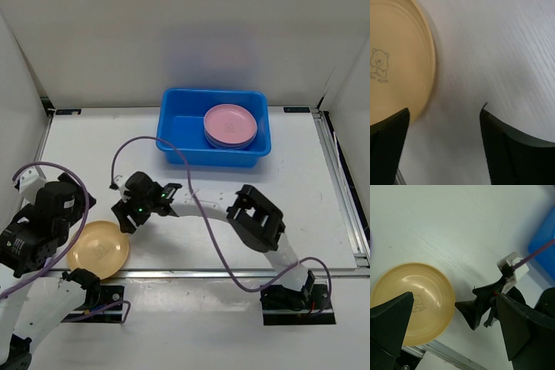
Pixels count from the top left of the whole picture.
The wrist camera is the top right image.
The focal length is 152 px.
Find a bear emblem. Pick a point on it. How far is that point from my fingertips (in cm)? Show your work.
Where the fingertips would meet: pixel (444, 111), depth ≈ 14.9 cm
Bear emblem: pixel (377, 65), depth ≈ 21.0 cm
Ahead = object depth − fingertip depth = 21.0 − 14.9 = 6.1 cm
Right of the fingertips ≈ -9.6 cm
Down from the fingertips ≈ -5.7 cm
Straight-line distance = √(ahead² + right² + down²) = √(6.1² + (-9.6)² + (-5.7)²) = 12.7 cm
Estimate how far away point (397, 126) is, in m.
0.12
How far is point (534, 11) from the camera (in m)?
0.14
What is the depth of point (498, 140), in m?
0.09
